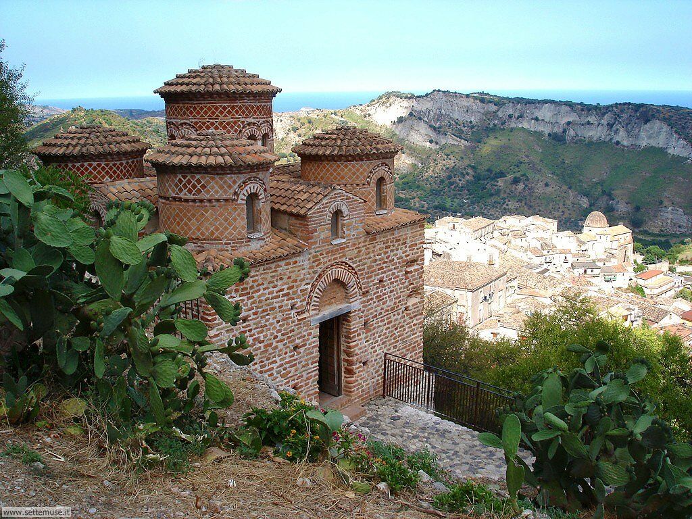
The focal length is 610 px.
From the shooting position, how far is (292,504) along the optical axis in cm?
481

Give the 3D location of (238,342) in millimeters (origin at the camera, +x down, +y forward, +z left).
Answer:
(847, 6168, 1094)

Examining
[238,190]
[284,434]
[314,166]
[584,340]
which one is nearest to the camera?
[284,434]

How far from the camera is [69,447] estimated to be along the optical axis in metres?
4.91

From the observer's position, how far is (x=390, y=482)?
214 inches

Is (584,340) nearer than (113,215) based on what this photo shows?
No

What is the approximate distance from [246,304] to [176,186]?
209 centimetres

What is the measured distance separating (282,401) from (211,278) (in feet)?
5.36

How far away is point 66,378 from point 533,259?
207 ft

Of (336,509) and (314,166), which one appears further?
(314,166)

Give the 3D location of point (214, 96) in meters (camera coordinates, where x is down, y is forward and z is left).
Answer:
(-3.03, 11.29, 2.44)

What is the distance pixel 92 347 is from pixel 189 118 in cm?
681

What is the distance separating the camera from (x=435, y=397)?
41.1ft

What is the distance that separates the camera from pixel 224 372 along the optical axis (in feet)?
26.2

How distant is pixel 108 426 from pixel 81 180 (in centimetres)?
598

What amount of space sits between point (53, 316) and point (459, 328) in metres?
21.3

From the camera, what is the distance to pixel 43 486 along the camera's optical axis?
4.29 meters

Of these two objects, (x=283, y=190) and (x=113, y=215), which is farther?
(x=283, y=190)

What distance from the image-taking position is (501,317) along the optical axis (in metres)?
41.2

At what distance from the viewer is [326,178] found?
1159 cm

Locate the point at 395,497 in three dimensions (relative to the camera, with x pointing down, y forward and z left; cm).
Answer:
(210, 539, -44)

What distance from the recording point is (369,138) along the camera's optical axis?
1181cm

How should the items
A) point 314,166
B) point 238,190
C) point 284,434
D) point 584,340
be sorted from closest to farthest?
point 284,434 → point 238,190 → point 314,166 → point 584,340
